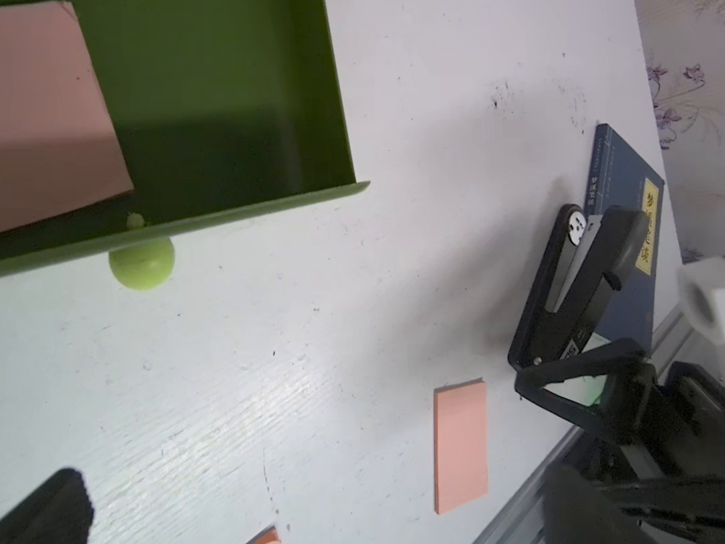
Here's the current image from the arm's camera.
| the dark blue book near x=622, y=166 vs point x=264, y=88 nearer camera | Point x=264, y=88. |
